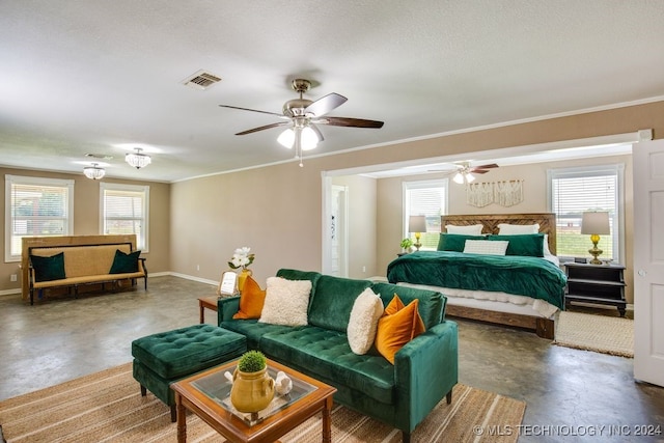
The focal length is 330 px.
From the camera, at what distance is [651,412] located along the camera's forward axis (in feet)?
7.88

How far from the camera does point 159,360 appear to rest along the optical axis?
7.52 feet

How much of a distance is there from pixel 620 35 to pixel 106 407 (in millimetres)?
4257

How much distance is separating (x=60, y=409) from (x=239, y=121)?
2965 millimetres

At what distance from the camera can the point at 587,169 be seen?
5426mm

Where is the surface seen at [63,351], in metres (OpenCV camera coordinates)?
(-2.88, 1.39, 3.58)

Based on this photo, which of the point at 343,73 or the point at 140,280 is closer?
the point at 343,73

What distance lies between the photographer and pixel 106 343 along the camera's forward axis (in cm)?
381

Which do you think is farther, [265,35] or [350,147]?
[350,147]

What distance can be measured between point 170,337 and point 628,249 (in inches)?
250

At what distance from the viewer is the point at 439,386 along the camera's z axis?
2.29 meters

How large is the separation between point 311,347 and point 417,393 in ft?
2.76

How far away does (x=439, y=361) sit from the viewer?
89.0 inches

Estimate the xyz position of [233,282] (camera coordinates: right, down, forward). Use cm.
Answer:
(-108, 68, 368)

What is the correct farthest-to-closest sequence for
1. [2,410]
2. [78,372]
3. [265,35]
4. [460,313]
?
[460,313] → [78,372] → [2,410] → [265,35]

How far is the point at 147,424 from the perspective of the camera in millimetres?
2250

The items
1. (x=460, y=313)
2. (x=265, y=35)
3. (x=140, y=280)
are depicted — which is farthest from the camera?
(x=140, y=280)

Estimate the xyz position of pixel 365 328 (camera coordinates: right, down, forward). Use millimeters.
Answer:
(241, 764, 2383)

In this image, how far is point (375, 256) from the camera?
776 centimetres

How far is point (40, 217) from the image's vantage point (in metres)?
6.94

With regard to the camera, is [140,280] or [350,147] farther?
[140,280]

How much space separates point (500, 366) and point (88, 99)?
15.0ft

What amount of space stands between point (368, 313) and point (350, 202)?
4.78 metres
